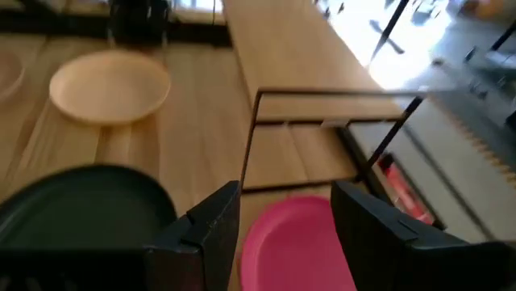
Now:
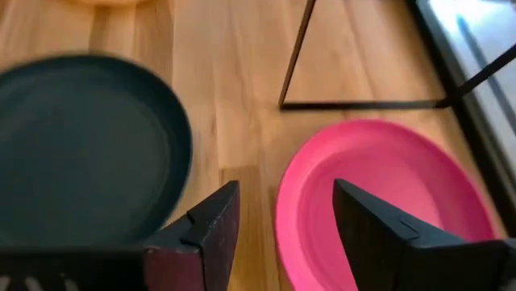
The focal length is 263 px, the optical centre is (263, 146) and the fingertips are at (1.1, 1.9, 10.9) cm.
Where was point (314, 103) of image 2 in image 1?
[265, 187]
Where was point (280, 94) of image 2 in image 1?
[240, 182]
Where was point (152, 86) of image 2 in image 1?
[148, 186]
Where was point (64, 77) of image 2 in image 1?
[80, 183]
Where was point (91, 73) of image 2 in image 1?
[103, 180]
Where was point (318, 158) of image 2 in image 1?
[270, 227]
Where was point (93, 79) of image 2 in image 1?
[103, 183]
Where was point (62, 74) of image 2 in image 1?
[78, 182]
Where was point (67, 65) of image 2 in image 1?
[83, 175]
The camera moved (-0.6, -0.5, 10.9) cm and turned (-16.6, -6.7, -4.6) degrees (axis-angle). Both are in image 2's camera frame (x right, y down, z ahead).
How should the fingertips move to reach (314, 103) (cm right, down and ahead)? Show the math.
Match in image 1: (265, 187)
Lens distortion: small
Corrected for the turn = (265, 187) rotated by (16.6, 6.7, 4.6) degrees = (296, 112)
Shift in x = 296 - 314 = -18 px
Pixels from centre = 296 - 263 = 33 px
Depth = (focal length * move right - pixels from centre * move ahead) / shift = (263 * (-0.6) - 33 * 10.9) / (-18) = (-157.8 - 359.7) / (-18) = -517.5 / (-18) = 28.8 cm
Right of the camera = (x - centre x) * depth / focal length = (314 - 263) * 28.8 / 263 = 5.6 cm
Down from the camera = (y - centre y) * depth / focal length = (103 - 146) * 28.8 / 263 = -4.7 cm
Offset = (right, down, depth) - fingertips = (5.6, -4.7, 28.8) - (1.1, 1.9, 10.9) = (4.5, -6.6, 17.9) cm
Would the fingertips close on that exact spot? no
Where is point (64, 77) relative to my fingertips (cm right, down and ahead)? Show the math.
Match in image 1: (80, 183)
Lens distortion: small
Corrected for the turn = (80, 183) rotated by (16.6, 6.7, 4.6) degrees = (122, 94)
Shift in x = 122 - 64 = 58 px
Pixels from centre = 122 - 263 = -141 px
Depth = (focal length * move right - pixels from centre * move ahead) / shift = (263 * (-0.6) - (-141) * 10.9) / 58 = (-157.8 - (-1536.9)) / 58 = 1379.1 / 58 = 23.8 cm
Right of the camera ~ -18.3 cm
Down from the camera ~ -6.3 cm
Offset = (right, down, depth) - fingertips = (-18.3, -6.3, 23.8) - (1.1, 1.9, 10.9) = (-19.4, -8.2, 12.9) cm
Would the fingertips close on that exact spot? no
